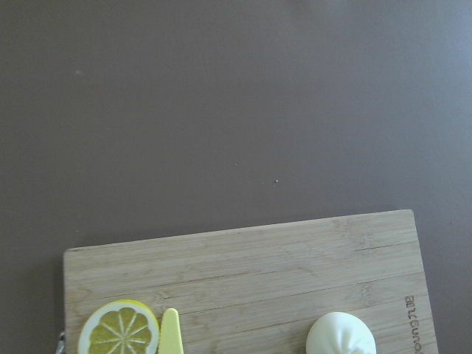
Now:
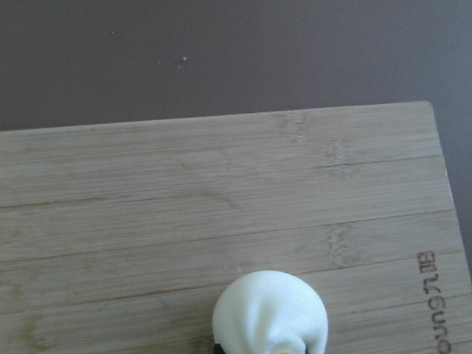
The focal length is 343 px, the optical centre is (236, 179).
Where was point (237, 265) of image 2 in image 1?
[316, 308]
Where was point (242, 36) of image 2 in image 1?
[308, 164]
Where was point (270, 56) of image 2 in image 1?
[324, 177]
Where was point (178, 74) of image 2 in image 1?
[274, 190]
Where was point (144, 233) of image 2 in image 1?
[269, 292]
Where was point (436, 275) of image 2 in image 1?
[414, 308]
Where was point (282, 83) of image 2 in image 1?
[331, 194]
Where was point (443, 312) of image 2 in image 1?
[417, 328]
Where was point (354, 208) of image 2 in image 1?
[374, 273]
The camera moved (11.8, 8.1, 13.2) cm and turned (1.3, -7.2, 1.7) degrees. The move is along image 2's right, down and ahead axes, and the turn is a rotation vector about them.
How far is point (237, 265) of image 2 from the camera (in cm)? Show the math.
Match in image 1: (316, 308)
Lens distortion: small
Corrected for the turn = (316, 308) rotated by (-1.3, 7.2, -1.7) degrees = (368, 319)
Disparity in x = 368 - 237 = 131 px
Pixels from centre = 368 - 236 = 132 px
Depth = (focal length · move right - pixels from centre · move ahead) / disparity = (343 · 11.8 - 132 · 13.2) / 131 = (4047.4 - 1742.4) / 131 = 2305 / 131 = 17.6 cm
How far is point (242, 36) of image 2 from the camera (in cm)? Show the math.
Match in image 1: (308, 164)
Lens distortion: small
Corrected for the turn = (308, 164) rotated by (-1.3, 7.2, -1.7) degrees = (354, 169)
Disparity in y = 169 - 36 = 133 px
Pixels from centre = 169 - 179 = -10 px
Depth = (focal length · move down - pixels from centre · move ahead) / disparity = (343 · 8.1 - (-10) · 13.2) / 133 = (2778.3 - (-132)) / 133 = 2910.3 / 133 = 21.9 cm
